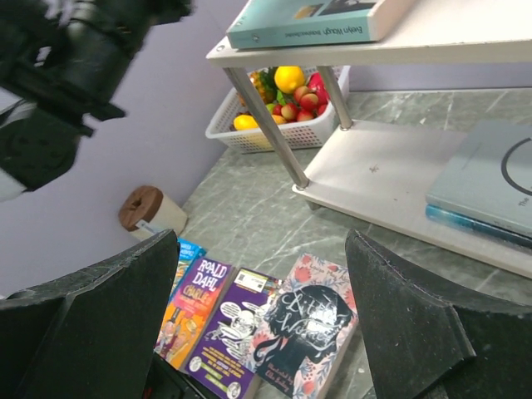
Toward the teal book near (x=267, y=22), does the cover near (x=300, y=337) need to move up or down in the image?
up

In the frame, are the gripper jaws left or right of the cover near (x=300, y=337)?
left

